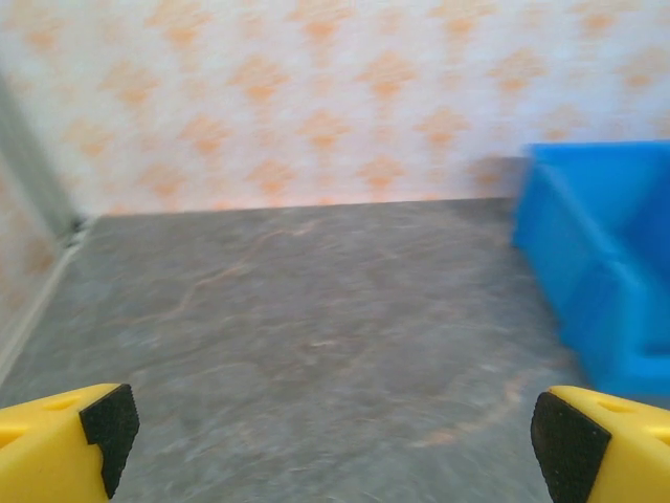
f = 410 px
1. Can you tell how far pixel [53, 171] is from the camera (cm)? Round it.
roughly 52 centimeters
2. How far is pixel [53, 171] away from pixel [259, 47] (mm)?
roughly 314 millimeters
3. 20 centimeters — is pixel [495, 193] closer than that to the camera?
no
